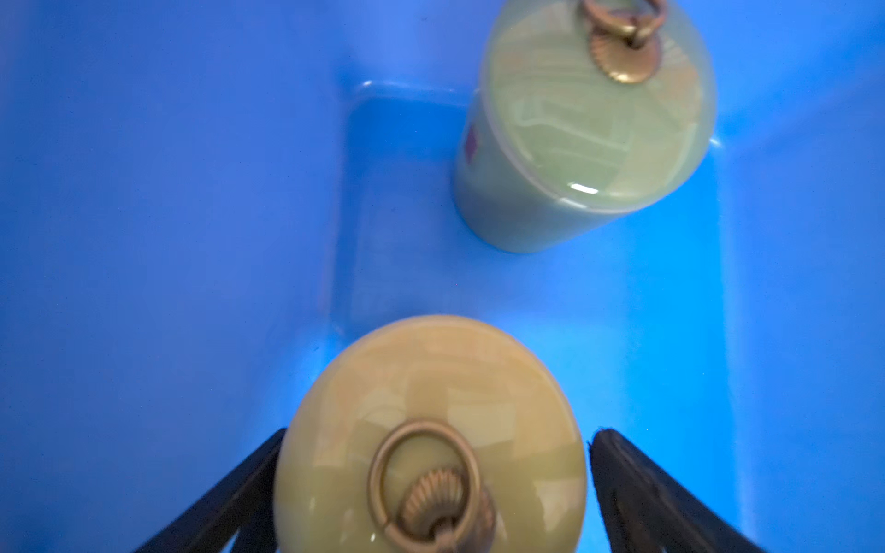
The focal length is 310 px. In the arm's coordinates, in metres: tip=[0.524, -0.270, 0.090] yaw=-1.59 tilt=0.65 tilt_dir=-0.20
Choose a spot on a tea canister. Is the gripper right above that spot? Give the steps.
Tea canister: pixel (431, 420)
Where the gripper would land: (444, 446)
Offset right in the image ~ -0.007 m
Offset up in the image ~ 0.016 m
Image right, in the arm's axes = (cos(yaw), sin(yaw)) = (cos(-1.59), sin(-1.59)) = (-0.019, -1.000)
Image up, in the arm's axes = (-sin(yaw), cos(yaw)) = (1.000, -0.019)
Move = offset right * image right + offset up * image up = -0.007 * (-0.019, -1.000) + 0.016 * (1.000, -0.019) = (0.016, 0.007) m
New position = tip + move = (0.524, -0.270) + (0.016, 0.007) = (0.540, -0.263) m
Length of the move = sqrt(0.016**2 + 0.007**2) = 0.017 m
Lined up (within 0.02 m)? 0.017 < 0.02, so yes
